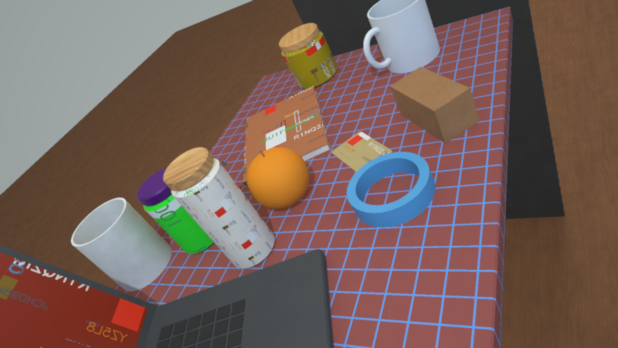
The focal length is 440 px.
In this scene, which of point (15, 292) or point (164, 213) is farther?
point (164, 213)

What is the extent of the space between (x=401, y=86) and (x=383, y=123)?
0.221ft

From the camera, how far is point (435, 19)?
1074mm

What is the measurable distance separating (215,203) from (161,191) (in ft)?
0.356

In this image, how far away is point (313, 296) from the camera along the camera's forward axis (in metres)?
0.438

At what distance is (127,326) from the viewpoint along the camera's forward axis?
498 millimetres

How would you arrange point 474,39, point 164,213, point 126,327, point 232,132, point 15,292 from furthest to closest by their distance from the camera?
point 232,132 > point 474,39 > point 164,213 > point 126,327 > point 15,292

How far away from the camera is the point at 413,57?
0.694 meters

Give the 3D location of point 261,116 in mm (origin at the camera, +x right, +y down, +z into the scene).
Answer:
(-87, -106, 808)

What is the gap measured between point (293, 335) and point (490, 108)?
36.5cm

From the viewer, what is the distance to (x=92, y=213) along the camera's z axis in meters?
0.611

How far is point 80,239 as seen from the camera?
59.0 cm

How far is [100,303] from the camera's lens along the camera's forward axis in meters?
0.495

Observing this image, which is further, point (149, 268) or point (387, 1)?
point (387, 1)

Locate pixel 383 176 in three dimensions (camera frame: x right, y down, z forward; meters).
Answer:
(0.092, 0.003, 0.543)

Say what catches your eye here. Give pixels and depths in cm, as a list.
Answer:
- jar [219,207]: 47.1 cm
- box [435,103]: 52.0 cm
- book [287,128]: 72.5 cm
- card [360,150]: 60.8 cm

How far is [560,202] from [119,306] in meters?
1.300

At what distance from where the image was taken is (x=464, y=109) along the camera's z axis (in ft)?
1.722
